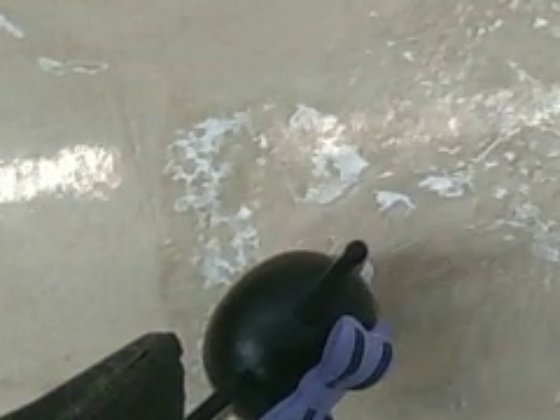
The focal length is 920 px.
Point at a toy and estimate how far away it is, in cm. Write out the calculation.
Position in the image: (297, 339)
Endpoints: (206, 335), (389, 357)
Apparent size = √((389 - 206)² + (357 - 335)²) = 184 px
Actual size ≈ 3.6 cm
Depth = focal length × actual size / apparent size = 920 × 3.6 / 184 = 18.0 cm
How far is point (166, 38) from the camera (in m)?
0.23
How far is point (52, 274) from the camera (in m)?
0.23
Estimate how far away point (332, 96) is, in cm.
22.4
